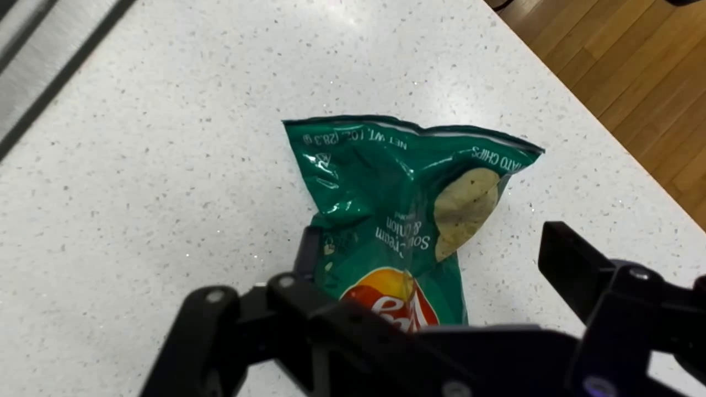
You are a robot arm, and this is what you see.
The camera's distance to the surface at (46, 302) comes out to 25.3 cm.
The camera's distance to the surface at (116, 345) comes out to 25.9 cm.
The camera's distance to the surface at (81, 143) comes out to 24.1 cm.
